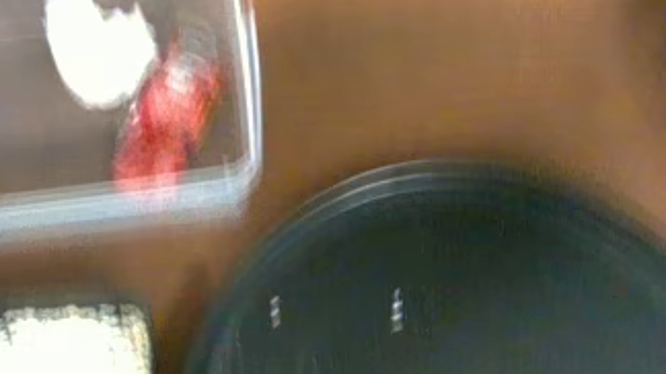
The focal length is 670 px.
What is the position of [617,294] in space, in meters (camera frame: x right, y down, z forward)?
(0.182, 0.070, 0.459)

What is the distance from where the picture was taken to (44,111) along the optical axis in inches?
18.47

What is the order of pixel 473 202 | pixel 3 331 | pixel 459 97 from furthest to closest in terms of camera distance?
pixel 459 97 > pixel 473 202 > pixel 3 331

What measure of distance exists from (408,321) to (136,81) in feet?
0.842

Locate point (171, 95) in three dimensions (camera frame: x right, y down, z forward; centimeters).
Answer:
(-11.7, -6.6, 47.3)

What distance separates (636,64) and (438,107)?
15.0cm

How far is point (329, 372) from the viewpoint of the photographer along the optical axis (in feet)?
1.395

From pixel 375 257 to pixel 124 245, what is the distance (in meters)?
0.170

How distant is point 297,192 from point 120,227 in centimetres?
12.5

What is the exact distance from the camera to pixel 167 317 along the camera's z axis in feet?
1.409

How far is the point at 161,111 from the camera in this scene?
0.468m

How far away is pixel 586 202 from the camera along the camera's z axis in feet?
1.525

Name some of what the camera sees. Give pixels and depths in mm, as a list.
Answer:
- white crumpled scrap (97, 38): 457 mm
- red-print wrapper (163, 130): 468 mm
- round tray (479, 362): 437 mm

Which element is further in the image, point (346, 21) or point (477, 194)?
point (346, 21)

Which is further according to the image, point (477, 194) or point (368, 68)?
point (368, 68)

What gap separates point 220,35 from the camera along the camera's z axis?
0.501 meters

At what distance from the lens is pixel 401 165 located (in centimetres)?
46.0

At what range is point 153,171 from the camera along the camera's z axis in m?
0.459
